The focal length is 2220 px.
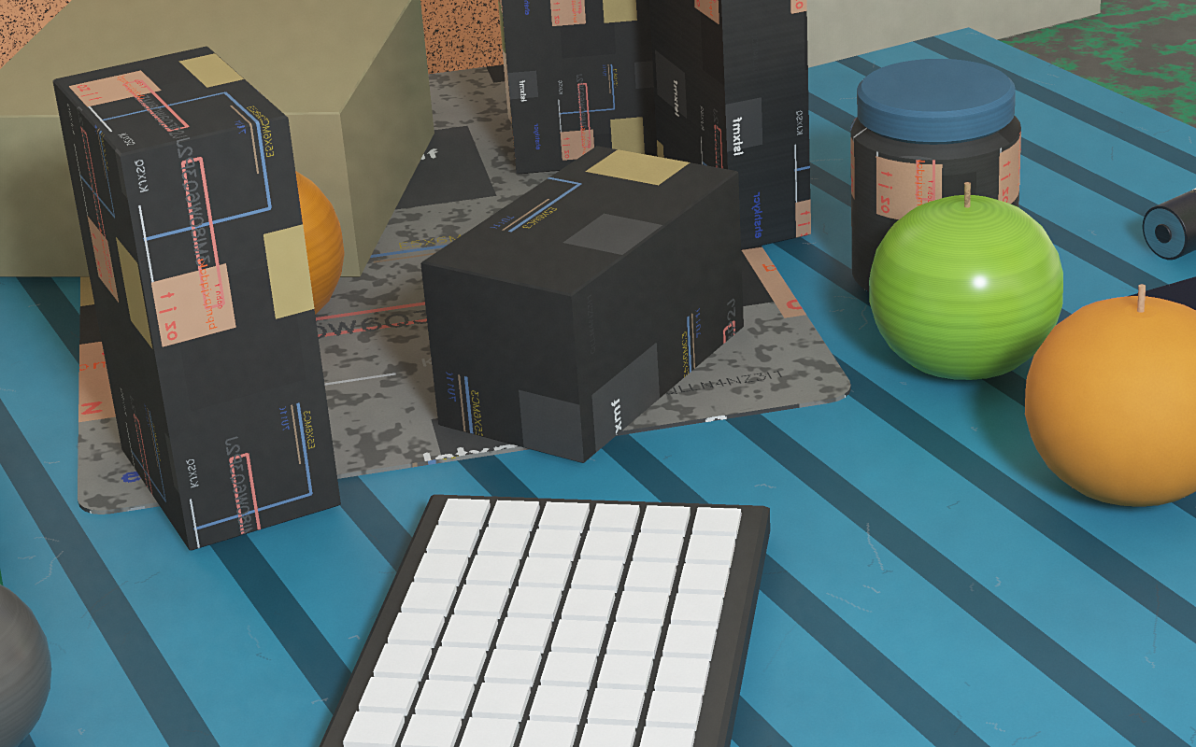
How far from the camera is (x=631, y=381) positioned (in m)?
0.903

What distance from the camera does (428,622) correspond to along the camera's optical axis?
2.513ft

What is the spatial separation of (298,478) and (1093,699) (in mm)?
311

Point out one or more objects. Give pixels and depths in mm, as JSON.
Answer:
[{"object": "box", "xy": [201, 290], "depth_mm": 803}]

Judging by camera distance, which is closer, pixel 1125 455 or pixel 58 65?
pixel 1125 455

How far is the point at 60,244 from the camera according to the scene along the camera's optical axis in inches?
41.91

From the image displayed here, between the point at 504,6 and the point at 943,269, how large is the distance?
32.0cm

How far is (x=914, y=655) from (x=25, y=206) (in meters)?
0.514

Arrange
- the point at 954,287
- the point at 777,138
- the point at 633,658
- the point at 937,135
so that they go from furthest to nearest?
the point at 777,138 > the point at 937,135 > the point at 954,287 > the point at 633,658

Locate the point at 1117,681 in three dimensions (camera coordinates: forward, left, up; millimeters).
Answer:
(740, -173, -103)

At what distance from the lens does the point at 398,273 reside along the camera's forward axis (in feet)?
3.458

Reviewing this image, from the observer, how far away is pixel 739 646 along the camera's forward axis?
749mm

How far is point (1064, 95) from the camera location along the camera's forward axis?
120.6cm

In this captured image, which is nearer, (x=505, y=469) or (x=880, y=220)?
(x=505, y=469)

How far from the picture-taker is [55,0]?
138.0cm

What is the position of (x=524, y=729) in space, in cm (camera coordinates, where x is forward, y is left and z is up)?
(70.9, 2.3, -11.4)

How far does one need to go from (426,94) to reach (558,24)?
0.106m

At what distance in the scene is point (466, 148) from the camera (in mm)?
1187
